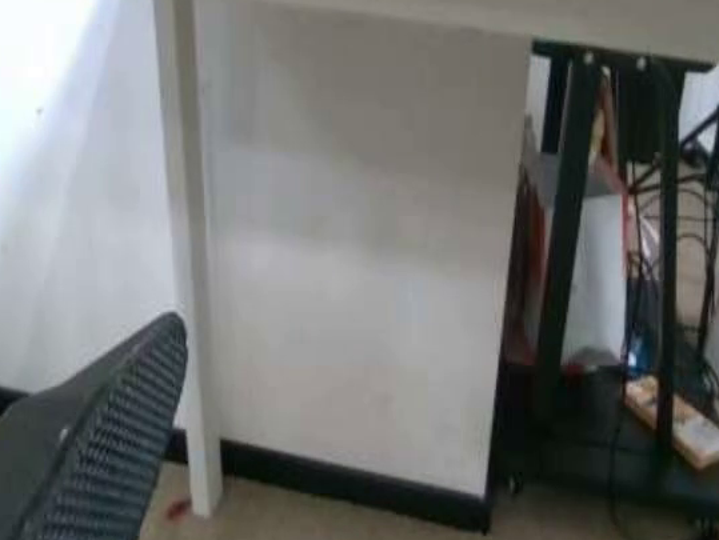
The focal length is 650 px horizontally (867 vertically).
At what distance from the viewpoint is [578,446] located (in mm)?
1068

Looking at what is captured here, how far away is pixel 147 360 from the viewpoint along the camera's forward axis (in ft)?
0.336

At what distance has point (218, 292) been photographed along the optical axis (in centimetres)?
99.0

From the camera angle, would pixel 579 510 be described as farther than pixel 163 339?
Yes

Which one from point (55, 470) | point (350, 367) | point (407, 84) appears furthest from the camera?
point (350, 367)

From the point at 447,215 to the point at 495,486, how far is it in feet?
1.324

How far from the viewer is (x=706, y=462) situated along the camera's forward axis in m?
1.037

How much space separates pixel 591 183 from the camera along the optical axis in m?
1.112

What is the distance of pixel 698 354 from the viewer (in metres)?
1.348

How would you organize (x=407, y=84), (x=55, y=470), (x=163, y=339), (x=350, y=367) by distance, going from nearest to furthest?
(x=55, y=470) → (x=163, y=339) → (x=407, y=84) → (x=350, y=367)

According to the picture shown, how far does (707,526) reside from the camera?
103.3cm

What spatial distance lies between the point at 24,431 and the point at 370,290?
853 millimetres

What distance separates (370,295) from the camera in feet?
3.086

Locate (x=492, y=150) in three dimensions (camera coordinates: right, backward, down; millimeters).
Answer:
(178, -844, -116)

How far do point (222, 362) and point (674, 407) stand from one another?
727mm

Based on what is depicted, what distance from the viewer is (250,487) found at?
1.068 m

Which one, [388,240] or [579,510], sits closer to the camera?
[388,240]

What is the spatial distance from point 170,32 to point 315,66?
18.2 centimetres

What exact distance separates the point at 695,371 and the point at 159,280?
103.0 cm

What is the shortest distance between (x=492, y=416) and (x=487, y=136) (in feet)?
1.065

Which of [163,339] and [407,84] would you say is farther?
[407,84]

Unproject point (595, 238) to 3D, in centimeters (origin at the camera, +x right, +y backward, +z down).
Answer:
(40.2, -108.0, -3.9)

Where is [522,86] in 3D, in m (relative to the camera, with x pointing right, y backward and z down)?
(0.209, -0.815, -0.174)
